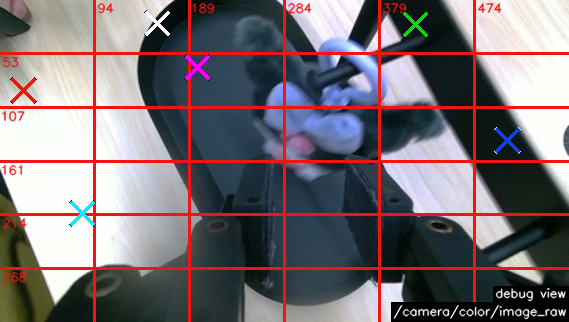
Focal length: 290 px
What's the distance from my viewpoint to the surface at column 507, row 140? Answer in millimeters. By my estimate, the surface at column 507, row 140 is 85 mm from the camera.
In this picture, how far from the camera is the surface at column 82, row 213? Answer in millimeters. The surface at column 82, row 213 is at a depth of 269 mm.
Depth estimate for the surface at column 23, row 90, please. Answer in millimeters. The distance from the camera to the surface at column 23, row 90 is 281 mm.
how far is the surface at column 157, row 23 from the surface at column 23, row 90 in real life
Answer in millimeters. The distance from the surface at column 23, row 90 to the surface at column 157, row 23 is 151 mm.
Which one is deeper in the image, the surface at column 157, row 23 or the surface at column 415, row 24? In terms of distance to the camera, between the surface at column 415, row 24 and the surface at column 157, row 23 the larger belongs to the surface at column 157, row 23.
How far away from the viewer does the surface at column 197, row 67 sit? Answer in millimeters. The surface at column 197, row 67 is at a depth of 284 mm.
